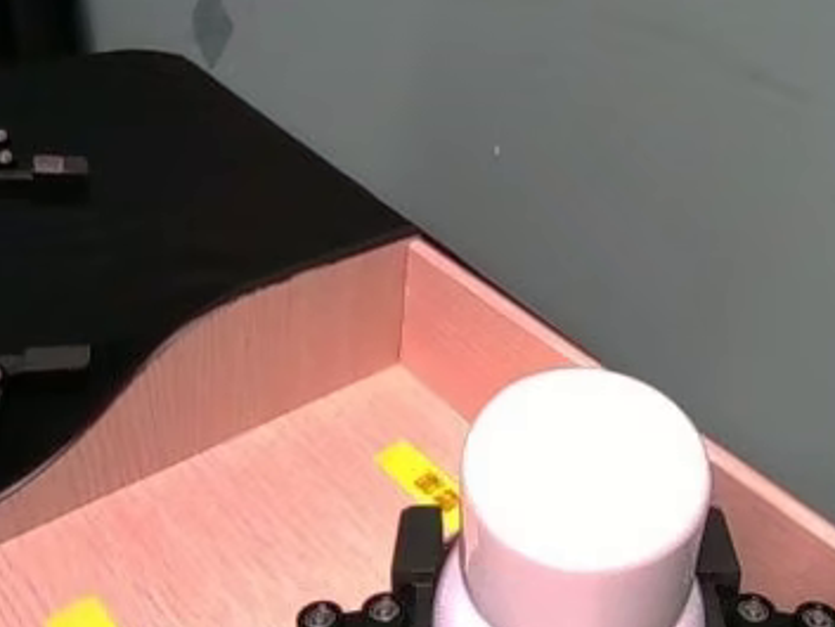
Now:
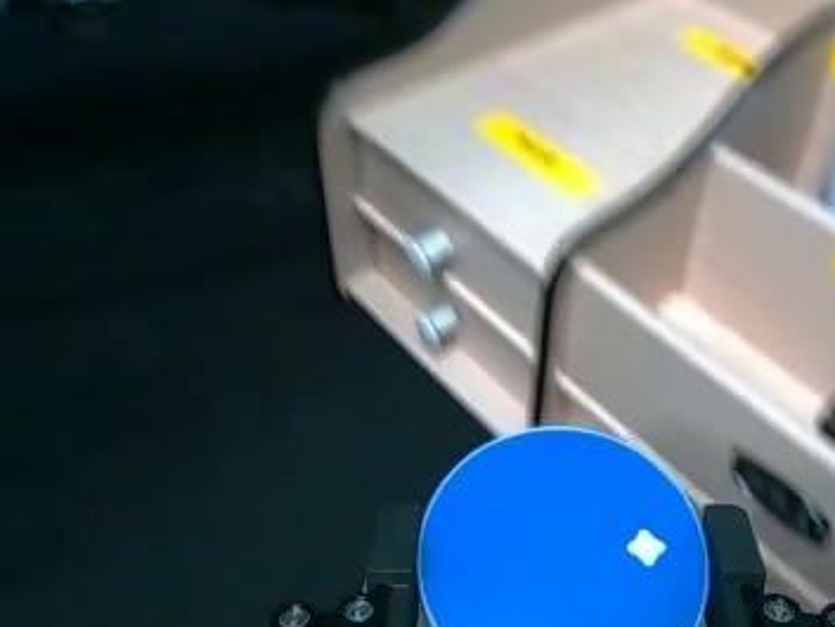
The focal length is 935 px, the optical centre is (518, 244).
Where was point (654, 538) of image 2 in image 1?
out of view
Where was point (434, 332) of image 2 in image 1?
out of view
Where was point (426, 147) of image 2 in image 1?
out of view
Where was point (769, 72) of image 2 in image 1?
hidden
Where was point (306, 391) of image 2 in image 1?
out of view
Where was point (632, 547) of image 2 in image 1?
out of view
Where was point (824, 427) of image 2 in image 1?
out of view
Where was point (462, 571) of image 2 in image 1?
out of view
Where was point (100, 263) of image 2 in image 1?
out of view
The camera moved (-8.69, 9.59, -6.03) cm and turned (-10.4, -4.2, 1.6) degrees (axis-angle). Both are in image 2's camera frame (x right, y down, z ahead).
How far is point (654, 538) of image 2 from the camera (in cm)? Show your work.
Same point in image 1: out of view, so can't triangulate
Estimated depth: about 15.5 cm
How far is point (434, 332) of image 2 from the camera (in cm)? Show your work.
Same point in image 1: out of view, so can't triangulate
Estimated depth: about 33.1 cm
